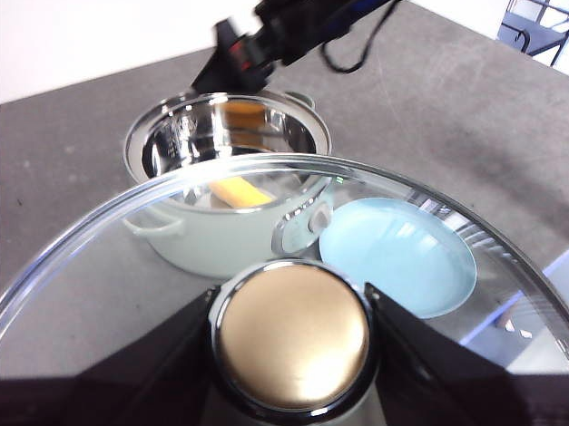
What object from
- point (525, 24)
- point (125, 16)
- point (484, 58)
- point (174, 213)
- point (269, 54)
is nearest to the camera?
point (174, 213)

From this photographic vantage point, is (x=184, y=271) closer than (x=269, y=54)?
No

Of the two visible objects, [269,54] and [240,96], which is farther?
[240,96]

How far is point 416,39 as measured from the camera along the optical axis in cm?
97.9

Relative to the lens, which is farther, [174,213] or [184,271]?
[184,271]

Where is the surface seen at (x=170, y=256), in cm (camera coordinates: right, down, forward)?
(-13.3, 5.0, 48.2)

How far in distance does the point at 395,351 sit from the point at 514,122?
0.787m

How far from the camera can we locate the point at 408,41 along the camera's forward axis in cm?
97.1

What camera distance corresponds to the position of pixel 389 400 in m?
0.102

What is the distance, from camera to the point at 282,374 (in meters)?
0.092

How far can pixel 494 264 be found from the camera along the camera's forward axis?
183 mm

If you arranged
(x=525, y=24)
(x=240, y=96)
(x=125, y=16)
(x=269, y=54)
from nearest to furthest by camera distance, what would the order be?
(x=269, y=54), (x=240, y=96), (x=125, y=16), (x=525, y=24)

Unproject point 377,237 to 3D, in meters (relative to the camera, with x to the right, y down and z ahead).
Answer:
(0.119, 0.031, 0.527)

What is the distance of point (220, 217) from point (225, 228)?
0.056 feet

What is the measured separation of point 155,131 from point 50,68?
41.5cm

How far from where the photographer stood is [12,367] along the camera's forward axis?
0.431m

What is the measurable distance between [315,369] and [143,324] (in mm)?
419

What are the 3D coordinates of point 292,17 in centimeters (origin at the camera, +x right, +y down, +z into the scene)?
(0.8, -19.5, 41.3)

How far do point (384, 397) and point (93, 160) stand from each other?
656 mm

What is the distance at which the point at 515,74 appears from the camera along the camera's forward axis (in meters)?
0.870

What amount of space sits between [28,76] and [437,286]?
2.550ft

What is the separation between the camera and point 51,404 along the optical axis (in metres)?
0.053

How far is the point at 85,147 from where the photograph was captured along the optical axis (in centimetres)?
68.1
